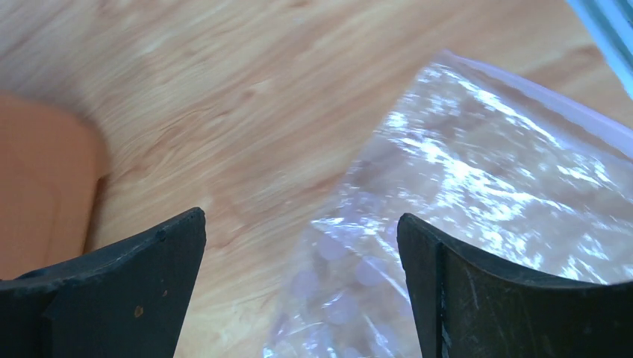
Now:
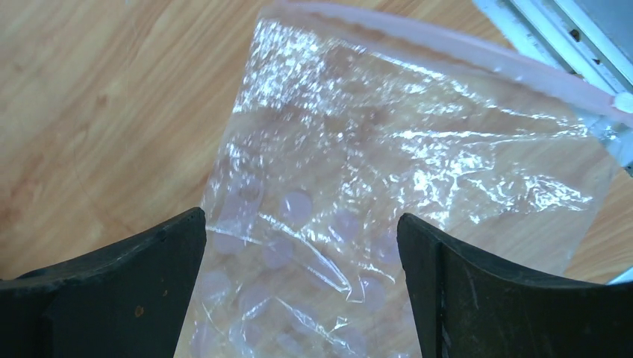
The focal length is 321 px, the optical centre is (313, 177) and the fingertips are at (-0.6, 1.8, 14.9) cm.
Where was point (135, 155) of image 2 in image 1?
[262, 147]
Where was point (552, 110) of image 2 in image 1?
out of view
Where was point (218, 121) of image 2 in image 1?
[346, 137]
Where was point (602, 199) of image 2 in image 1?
out of view
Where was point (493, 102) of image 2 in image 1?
[619, 188]
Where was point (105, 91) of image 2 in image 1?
[254, 87]
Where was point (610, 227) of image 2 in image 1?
out of view
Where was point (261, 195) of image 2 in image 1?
[376, 213]
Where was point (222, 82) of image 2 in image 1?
[357, 106]
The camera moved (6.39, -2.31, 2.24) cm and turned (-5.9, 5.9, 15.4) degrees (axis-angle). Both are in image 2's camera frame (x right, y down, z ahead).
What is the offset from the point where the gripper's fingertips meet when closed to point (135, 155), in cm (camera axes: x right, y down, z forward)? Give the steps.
Match in image 1: (262, 147)
Lens distortion: small
With the camera's turn undone = (262, 147) rotated by (5.9, -5.9, -15.4) degrees = (216, 132)
Parallax in x = 216 - 135 = 81 px
Pixels from centre = 216 - 313 = -97 px
Depth = (focal length * move right - pixels from centre * move ahead) / parallax = (321 * 6.39 - (-97) * 2.24) / 81 = (2051.19 - (-217.28)) / 81 = 2268.47 / 81 = 28.0 cm
Right of the camera = (x - centre x) * depth / focal length = (135 - 313) * 28.0 / 321 = -15.5 cm
Down from the camera = (y - centre y) * depth / focal length = (155 - 177) * 28.0 / 321 = -1.9 cm
Offset = (right, down, depth) - fingertips = (-15.5, -1.9, 28.0) - (-0.6, 1.8, 14.9) = (-14.9, -3.7, 13.1) cm
Would closing now pinch that exact spot? no
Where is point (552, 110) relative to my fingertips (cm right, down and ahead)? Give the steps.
Match in image 1: out of view, so can't triangulate
Depth by eye ~ 22.4 cm
Right of the camera ~ 16.9 cm
Down from the camera ~ -4.8 cm
Offset = (right, down, depth) - fingertips = (16.9, -4.8, 22.4) - (-0.6, 1.8, 14.9) = (17.5, -6.6, 7.5) cm
Would closing now pinch that exact spot? no
